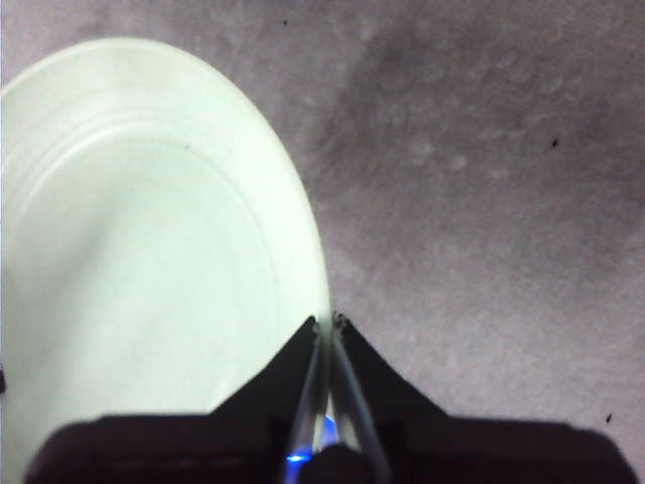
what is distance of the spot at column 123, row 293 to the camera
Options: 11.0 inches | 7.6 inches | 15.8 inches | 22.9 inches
7.6 inches
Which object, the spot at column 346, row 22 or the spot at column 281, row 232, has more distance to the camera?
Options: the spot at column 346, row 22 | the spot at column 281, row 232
the spot at column 346, row 22
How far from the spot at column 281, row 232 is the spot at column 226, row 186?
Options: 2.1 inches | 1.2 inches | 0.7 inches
1.2 inches
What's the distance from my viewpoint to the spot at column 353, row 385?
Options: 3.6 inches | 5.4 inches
3.6 inches
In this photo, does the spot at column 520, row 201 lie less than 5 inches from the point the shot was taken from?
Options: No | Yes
No
